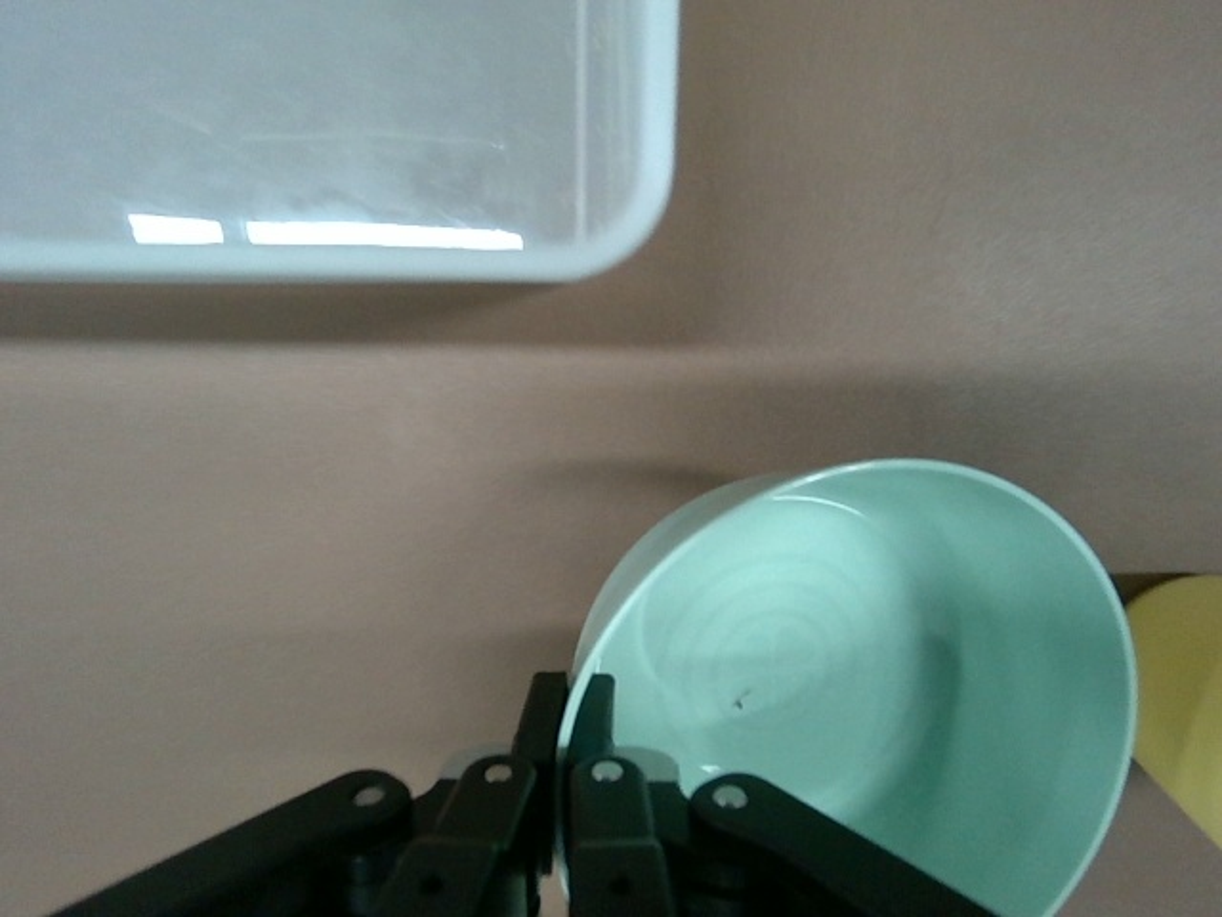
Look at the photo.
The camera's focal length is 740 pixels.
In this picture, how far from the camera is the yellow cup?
193 mm
